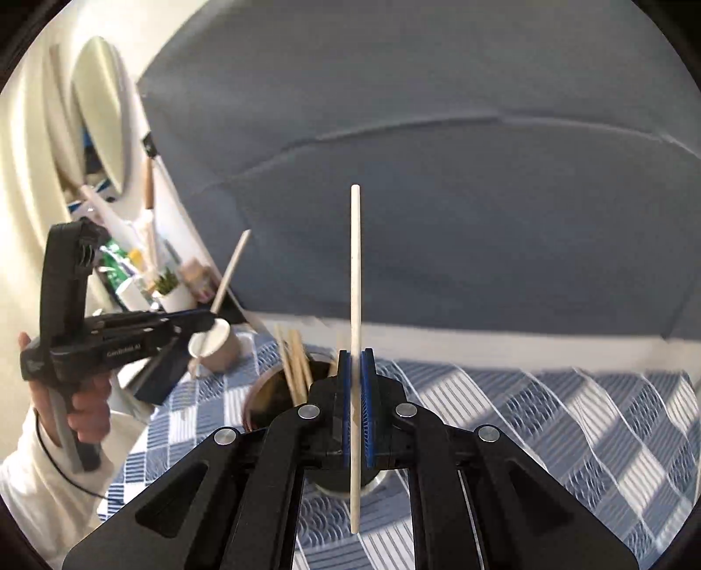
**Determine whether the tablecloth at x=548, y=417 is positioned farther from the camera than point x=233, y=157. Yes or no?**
No.

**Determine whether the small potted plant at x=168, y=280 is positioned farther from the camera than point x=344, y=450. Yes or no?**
Yes.

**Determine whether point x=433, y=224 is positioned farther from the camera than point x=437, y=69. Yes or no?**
Yes.

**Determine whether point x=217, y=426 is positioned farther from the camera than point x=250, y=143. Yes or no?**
Yes.

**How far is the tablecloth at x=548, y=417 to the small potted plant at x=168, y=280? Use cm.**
75.5 centimeters.

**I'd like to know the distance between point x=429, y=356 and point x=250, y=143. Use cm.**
41.4 centimeters.

